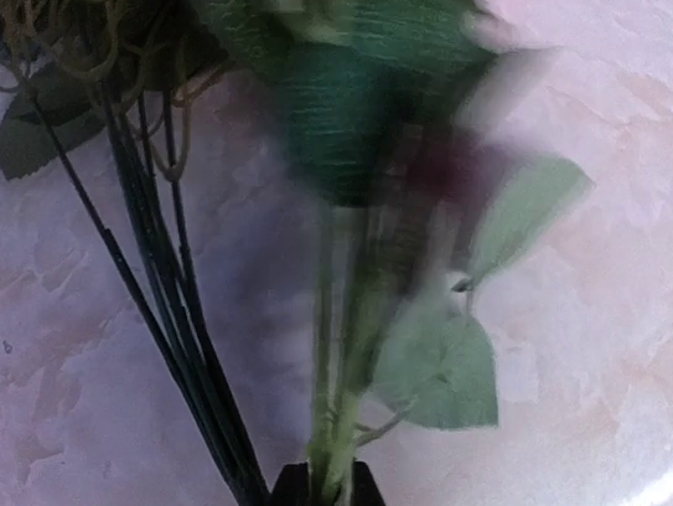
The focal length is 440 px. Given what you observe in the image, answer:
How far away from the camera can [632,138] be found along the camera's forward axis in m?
0.121

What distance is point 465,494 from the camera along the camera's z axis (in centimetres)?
10.7

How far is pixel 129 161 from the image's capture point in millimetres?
120

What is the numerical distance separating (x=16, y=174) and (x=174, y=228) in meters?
0.074

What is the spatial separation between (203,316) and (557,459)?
0.111m

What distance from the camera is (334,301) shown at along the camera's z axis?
117 millimetres

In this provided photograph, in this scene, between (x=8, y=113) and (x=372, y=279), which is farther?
(x=8, y=113)

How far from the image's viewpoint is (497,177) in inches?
4.61

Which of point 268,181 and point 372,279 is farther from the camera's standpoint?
point 268,181

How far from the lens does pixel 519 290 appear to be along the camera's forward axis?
11.6 centimetres

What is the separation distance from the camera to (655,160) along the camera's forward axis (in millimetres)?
120

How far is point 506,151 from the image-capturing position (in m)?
0.121

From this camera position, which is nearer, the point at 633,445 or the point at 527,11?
the point at 633,445

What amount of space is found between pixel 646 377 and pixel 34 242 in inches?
8.09

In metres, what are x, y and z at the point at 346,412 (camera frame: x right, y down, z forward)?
(0.002, 0.036, 0.096)

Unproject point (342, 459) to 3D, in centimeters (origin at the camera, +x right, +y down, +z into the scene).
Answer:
(0.2, 4.5, 8.8)

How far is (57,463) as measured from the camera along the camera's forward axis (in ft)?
0.370

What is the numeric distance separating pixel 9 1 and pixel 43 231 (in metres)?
0.080

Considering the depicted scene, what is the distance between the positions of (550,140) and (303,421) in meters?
0.111

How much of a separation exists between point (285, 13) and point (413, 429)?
113 mm

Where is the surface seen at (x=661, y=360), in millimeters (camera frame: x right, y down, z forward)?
(103, 33, 109)
